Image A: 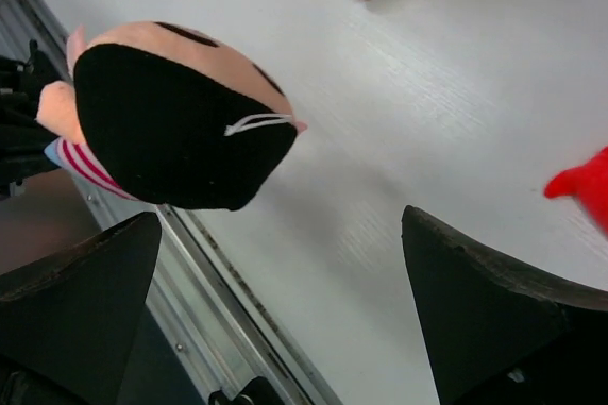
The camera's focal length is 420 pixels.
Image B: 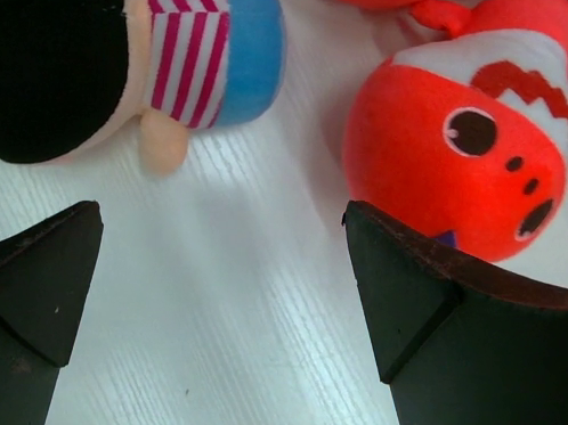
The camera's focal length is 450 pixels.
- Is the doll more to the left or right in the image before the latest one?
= left
